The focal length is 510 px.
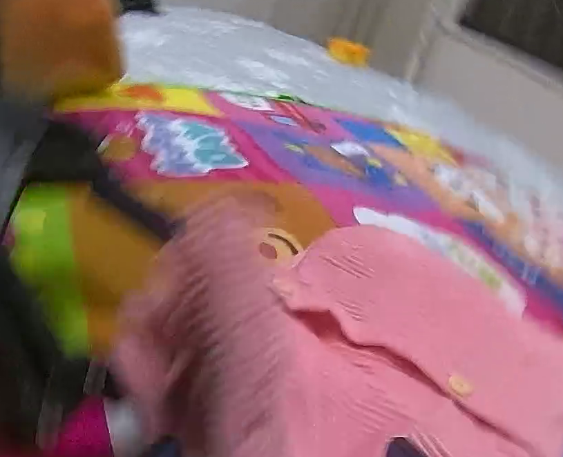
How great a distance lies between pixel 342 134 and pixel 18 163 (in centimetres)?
41.3

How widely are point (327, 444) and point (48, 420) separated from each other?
0.09 m

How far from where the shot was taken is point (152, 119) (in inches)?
17.03

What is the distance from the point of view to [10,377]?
121mm

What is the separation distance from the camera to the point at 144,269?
25.5 centimetres

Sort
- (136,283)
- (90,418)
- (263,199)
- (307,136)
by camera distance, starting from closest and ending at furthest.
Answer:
(90,418)
(136,283)
(263,199)
(307,136)

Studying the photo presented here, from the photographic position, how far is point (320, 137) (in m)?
0.51

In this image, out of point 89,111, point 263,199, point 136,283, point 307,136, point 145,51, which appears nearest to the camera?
point 136,283

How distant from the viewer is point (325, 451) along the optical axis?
0.15 m

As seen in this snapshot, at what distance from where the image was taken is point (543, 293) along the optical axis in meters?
0.37

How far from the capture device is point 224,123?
46.2 centimetres

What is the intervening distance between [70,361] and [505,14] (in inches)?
100.69

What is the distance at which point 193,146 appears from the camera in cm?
40.2

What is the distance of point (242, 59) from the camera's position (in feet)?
2.45

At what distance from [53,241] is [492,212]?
405 mm

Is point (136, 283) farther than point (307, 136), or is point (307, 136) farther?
point (307, 136)

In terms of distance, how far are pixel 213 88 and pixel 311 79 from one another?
0.24m

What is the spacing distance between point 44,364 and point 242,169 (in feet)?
0.89

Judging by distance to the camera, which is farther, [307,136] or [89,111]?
[307,136]

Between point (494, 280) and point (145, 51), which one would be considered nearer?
point (494, 280)

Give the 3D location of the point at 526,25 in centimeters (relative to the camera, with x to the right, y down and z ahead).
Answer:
(111.8, -100.2, 209.8)

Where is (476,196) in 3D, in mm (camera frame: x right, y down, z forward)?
(203, -39, 514)

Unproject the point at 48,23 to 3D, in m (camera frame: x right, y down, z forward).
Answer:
(-0.236, -0.224, 0.469)
